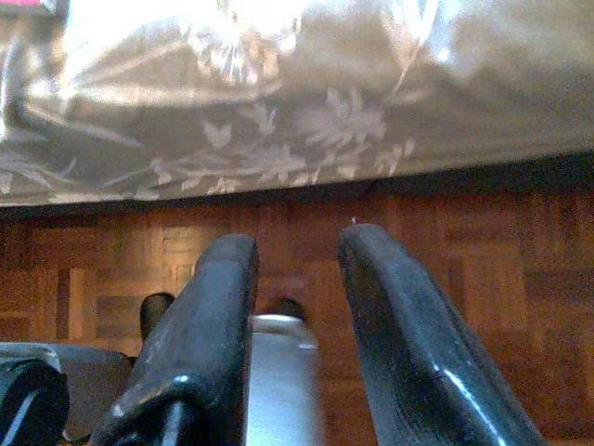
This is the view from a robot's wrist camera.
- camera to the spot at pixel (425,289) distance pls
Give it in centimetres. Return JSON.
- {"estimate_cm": 6.7}
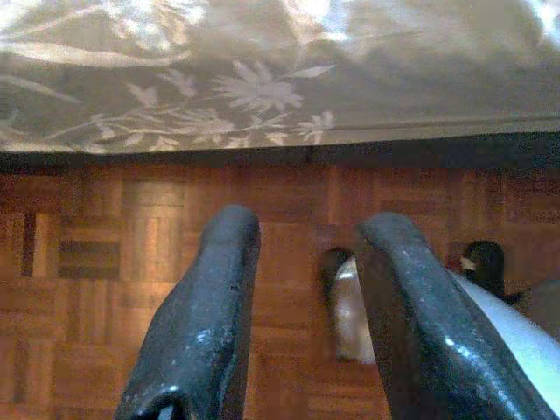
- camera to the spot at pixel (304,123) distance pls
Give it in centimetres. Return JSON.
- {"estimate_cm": 35.8}
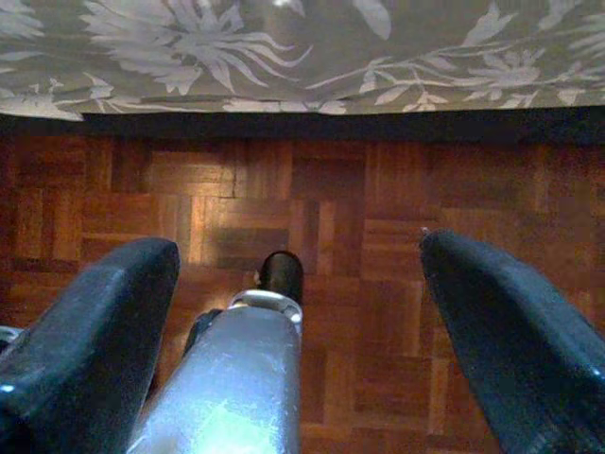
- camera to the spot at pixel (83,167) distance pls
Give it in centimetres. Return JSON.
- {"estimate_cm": 68.0}
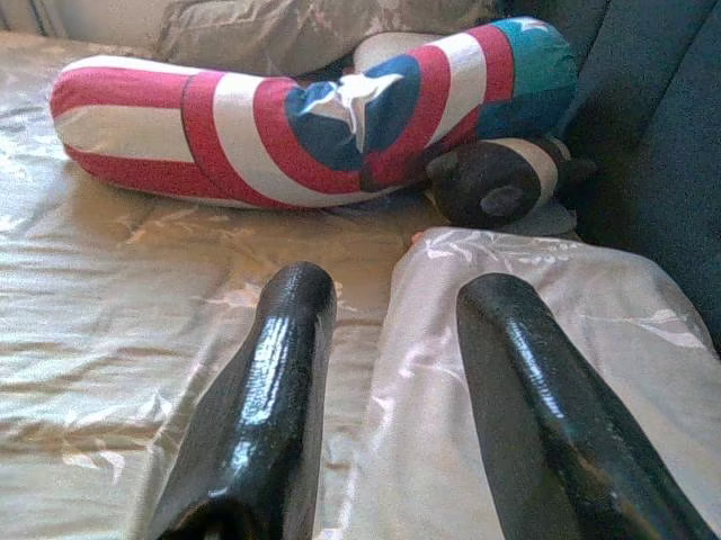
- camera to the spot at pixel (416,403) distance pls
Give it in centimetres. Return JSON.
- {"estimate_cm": 38.5}
